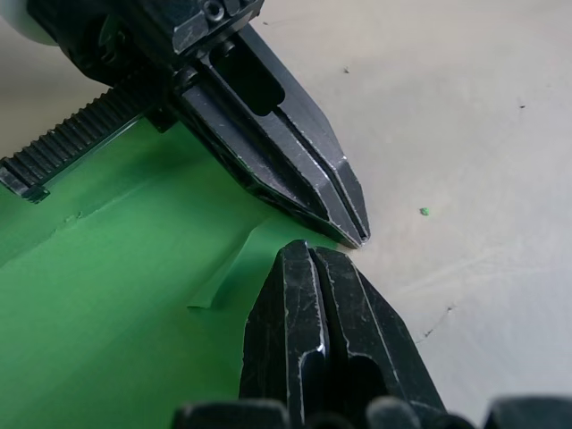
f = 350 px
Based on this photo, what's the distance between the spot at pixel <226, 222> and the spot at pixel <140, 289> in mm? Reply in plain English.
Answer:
As the crow flies, the spot at pixel <226, 222> to the spot at pixel <140, 289> is 34 millimeters.
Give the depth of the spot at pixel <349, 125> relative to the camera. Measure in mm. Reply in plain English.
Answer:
The z-distance from the camera to the spot at pixel <349, 125> is 146 millimeters.
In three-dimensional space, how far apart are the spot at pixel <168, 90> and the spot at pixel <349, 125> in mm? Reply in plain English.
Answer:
The distance separating the spot at pixel <168, 90> and the spot at pixel <349, 125> is roughly 75 millimeters.
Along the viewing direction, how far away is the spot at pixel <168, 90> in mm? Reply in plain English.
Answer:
Along the camera's viewing axis, the spot at pixel <168, 90> is 100 millimeters out.
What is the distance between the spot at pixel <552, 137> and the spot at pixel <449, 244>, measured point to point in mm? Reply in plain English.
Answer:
The spot at pixel <552, 137> and the spot at pixel <449, 244> sit about 75 millimeters from each other.
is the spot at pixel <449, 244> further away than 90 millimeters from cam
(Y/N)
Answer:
Y
